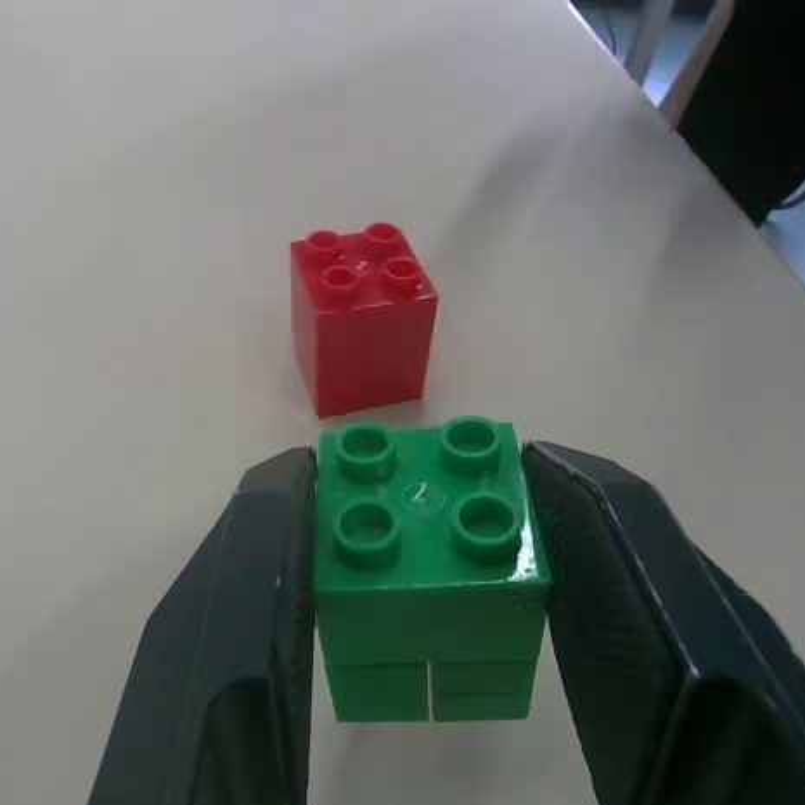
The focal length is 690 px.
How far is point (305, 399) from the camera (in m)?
0.190
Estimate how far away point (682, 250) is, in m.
0.241
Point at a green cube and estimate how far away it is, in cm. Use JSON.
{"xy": [426, 580], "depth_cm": 8.6}
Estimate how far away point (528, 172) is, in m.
0.273
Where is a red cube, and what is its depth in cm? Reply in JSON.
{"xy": [364, 319], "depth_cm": 16.6}
